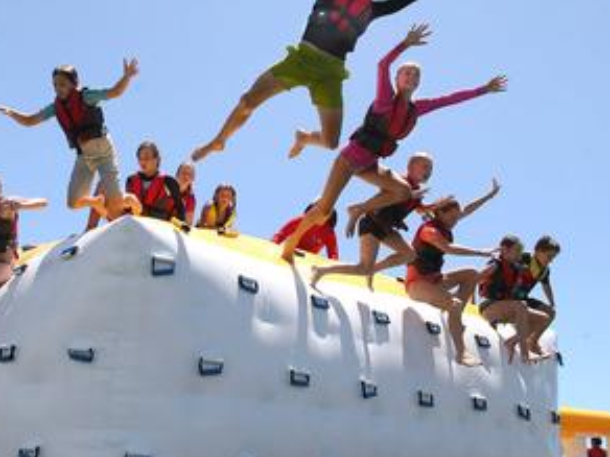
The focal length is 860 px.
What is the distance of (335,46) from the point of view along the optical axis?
5770 mm

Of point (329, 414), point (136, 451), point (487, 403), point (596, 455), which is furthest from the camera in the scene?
point (596, 455)

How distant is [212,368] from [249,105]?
6.11ft

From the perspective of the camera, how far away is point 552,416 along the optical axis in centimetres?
809

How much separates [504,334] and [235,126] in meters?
3.46

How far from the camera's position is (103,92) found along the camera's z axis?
6487 millimetres

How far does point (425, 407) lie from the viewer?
6.65 meters

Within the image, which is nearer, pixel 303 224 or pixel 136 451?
pixel 136 451

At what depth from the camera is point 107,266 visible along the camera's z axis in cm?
528

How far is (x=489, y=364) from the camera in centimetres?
746

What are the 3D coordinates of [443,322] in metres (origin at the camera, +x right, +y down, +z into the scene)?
(1.19, 0.80, 7.31)

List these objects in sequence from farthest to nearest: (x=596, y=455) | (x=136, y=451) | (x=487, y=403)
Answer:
(x=596, y=455), (x=487, y=403), (x=136, y=451)

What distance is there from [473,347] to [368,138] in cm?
220

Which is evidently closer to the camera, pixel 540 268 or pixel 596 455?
pixel 540 268

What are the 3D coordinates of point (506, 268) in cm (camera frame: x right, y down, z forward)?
(188, 37, 796)

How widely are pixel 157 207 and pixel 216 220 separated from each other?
1.50 metres

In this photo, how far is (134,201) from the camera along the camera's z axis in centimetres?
644

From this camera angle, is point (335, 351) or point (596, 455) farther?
point (596, 455)

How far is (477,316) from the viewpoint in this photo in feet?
26.1

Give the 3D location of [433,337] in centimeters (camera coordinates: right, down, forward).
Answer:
(106, 89, 703)

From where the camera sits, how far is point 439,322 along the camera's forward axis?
7238 mm

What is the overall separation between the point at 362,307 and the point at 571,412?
4.57 metres

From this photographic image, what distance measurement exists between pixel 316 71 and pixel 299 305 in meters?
1.62
